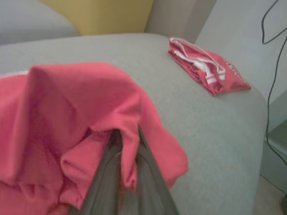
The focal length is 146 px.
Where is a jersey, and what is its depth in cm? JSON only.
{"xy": [205, 67], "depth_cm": 31.7}
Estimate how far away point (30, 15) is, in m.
0.450
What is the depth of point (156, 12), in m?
0.663
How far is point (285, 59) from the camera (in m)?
0.606
